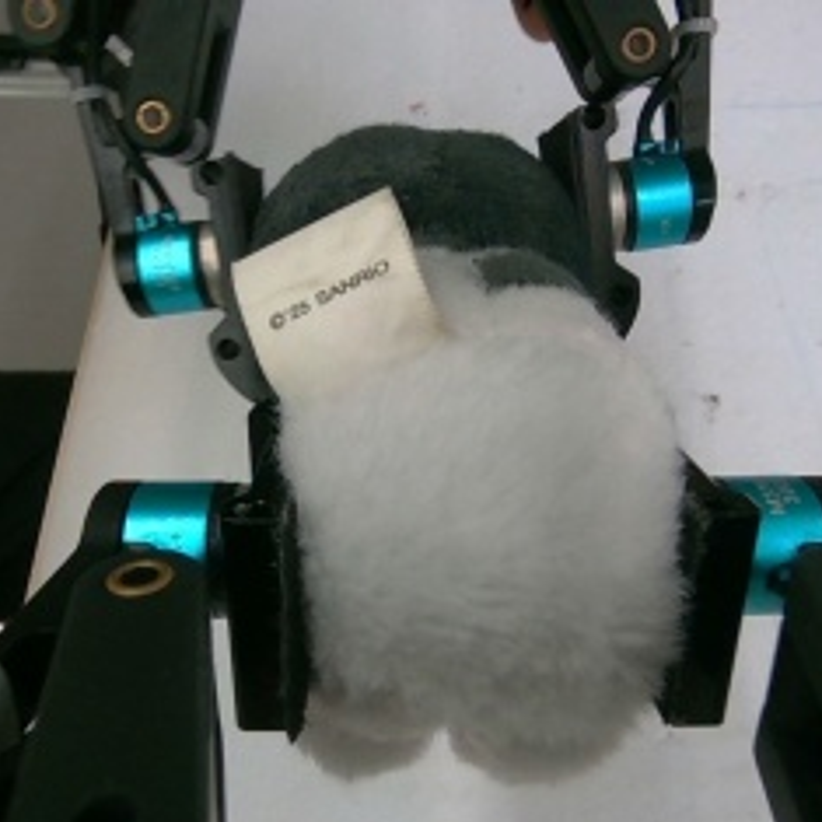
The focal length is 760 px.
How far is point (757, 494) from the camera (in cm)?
8.4
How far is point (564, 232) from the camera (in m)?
0.12
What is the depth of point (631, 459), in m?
0.07
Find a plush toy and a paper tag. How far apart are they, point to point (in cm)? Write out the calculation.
Plush toy: at (484, 463), depth ≈ 7.0 cm
Paper tag: at (341, 316), depth ≈ 7.9 cm
Offset across the image ≈ 2.0 cm
Depth offset = 7.9 - 7.0 = 0.9 cm
Total distance = sqrt(offset across the image^2 + depth offset^2) = sqrt(2.0^2 + 0.9^2) = 2.2 cm
